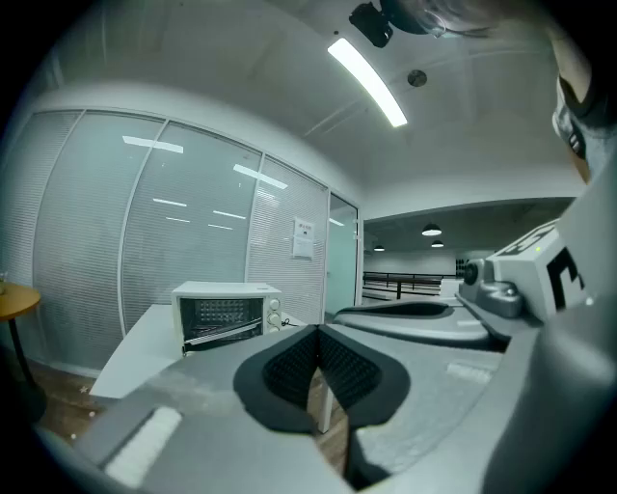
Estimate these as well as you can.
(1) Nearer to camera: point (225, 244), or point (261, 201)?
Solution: Point (225, 244)
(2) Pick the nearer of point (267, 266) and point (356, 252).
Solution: Point (267, 266)
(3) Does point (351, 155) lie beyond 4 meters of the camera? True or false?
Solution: False
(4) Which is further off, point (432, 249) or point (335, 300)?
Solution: Point (432, 249)
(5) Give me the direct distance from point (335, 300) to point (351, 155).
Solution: 2.64 meters
